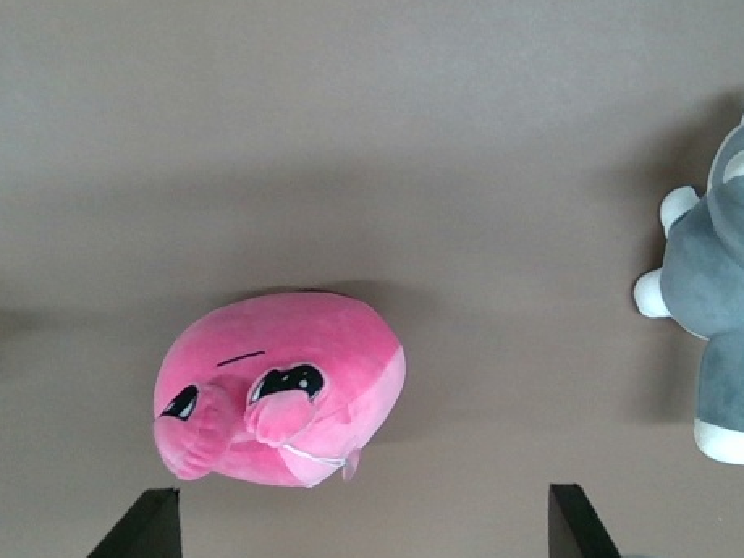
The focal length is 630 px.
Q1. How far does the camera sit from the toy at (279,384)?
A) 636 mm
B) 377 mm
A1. B

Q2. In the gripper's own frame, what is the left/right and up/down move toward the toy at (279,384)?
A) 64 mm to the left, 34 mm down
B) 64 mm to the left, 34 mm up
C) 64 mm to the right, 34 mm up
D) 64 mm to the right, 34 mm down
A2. A

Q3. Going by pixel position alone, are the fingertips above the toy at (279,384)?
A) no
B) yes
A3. A

